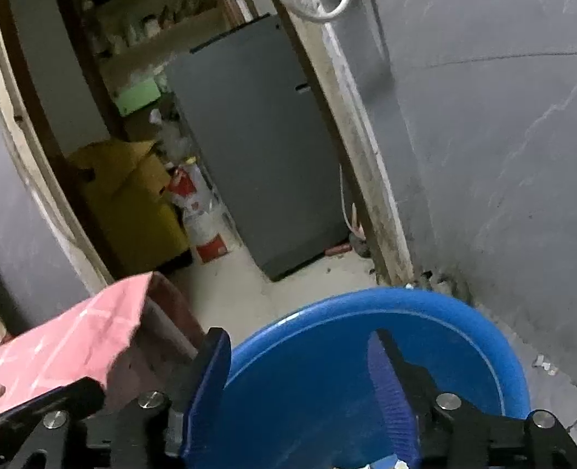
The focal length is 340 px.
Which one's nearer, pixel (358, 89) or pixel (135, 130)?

pixel (358, 89)

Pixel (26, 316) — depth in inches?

26.4 inches

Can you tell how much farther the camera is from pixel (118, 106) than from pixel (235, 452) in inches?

50.9 inches

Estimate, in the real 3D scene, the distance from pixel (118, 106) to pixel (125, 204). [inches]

21.7 inches

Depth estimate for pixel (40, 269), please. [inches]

25.9 inches

